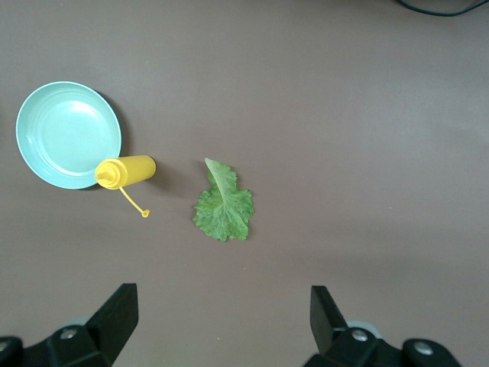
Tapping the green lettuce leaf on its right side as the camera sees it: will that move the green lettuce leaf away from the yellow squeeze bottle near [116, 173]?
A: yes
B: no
B
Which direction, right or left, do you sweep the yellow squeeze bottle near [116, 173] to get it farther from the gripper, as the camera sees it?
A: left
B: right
A
